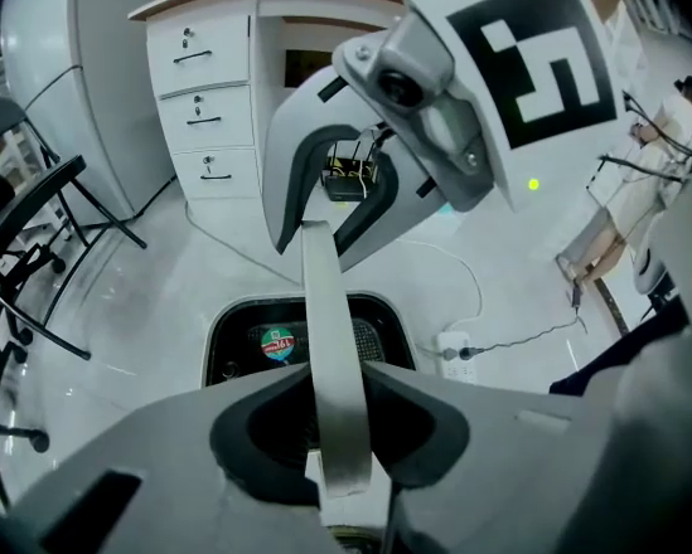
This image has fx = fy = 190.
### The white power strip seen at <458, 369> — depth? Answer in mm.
The distance from the camera to the white power strip seen at <458, 369> is 460mm.

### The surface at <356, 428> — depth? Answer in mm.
The distance from the camera to the surface at <356, 428> is 71mm.

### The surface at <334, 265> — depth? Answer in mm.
The distance from the camera to the surface at <334, 265> is 125mm.

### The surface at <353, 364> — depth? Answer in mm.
The distance from the camera to the surface at <353, 364> is 90mm.

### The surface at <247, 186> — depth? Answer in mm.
The distance from the camera to the surface at <247, 186> is 590mm.

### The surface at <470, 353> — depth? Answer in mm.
The distance from the camera to the surface at <470, 353> is 452mm.

